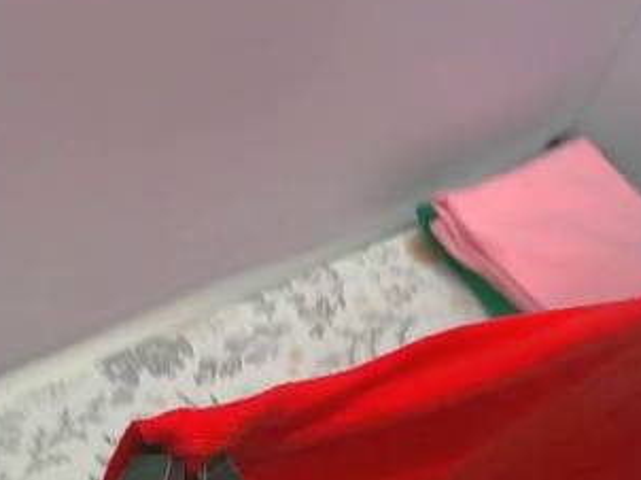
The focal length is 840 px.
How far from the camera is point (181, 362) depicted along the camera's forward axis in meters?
0.691

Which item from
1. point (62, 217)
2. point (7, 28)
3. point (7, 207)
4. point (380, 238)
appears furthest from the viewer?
point (380, 238)

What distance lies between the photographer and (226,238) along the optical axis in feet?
2.414

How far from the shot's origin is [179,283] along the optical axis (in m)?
0.735

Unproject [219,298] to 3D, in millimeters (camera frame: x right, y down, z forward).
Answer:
(-92, 53, 756)

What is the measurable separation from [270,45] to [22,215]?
212 mm

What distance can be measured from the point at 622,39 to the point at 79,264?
0.625 metres

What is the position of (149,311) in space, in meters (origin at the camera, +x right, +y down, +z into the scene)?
(-0.153, 0.063, 0.735)

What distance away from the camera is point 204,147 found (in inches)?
25.13

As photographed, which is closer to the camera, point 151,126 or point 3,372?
point 151,126

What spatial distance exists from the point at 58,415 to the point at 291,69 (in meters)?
0.321

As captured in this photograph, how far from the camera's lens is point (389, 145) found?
801 mm

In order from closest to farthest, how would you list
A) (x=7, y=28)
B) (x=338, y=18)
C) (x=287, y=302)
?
1. (x=7, y=28)
2. (x=338, y=18)
3. (x=287, y=302)

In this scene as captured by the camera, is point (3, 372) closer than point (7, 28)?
No

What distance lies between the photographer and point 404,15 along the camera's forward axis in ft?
2.248

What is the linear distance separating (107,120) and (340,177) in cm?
27.9

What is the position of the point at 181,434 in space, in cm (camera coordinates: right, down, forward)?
(-2.3, 3.2, 13.3)

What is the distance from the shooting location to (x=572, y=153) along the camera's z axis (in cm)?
92.0

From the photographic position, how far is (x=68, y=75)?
51.3cm

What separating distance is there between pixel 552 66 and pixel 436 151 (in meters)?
0.145

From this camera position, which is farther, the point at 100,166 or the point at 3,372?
the point at 3,372

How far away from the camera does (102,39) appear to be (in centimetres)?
51.3
